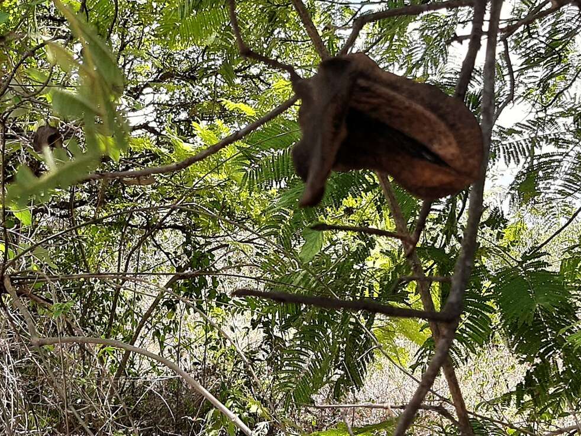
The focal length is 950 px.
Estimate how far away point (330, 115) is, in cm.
38.3
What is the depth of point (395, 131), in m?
0.403
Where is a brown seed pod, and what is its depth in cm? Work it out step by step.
Position in the image: (383, 130)
Opposite edges: (299, 111), (483, 152)
Size in pixels = sqrt((483 - 299)^2 + (152 - 111)^2) = 189 px
Real size: about 7.8 cm
Distance from the camera = focal length * real size / size in pixels = 950 * 7.8 / 189 = 39.2 cm
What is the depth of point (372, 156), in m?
0.408
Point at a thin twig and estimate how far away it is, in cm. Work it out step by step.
Position in the image: (341, 303)
Opposite edges: (234, 291), (450, 317)
Size in pixels = sqrt((450 - 234)^2 + (317 - 291)^2) = 218 px
Real size: about 8.0 cm
Distance from the camera = focal length * real size / size in pixels = 950 * 8.0 / 218 = 34.9 cm
